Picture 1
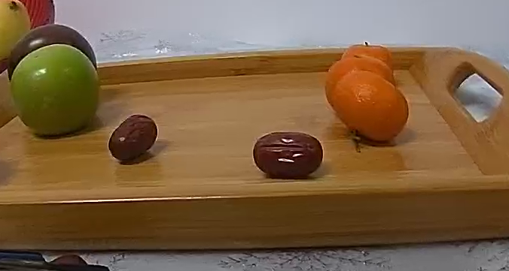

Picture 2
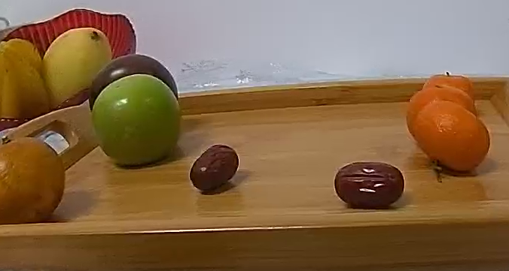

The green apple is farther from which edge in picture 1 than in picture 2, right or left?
Right

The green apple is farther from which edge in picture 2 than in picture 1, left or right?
Left

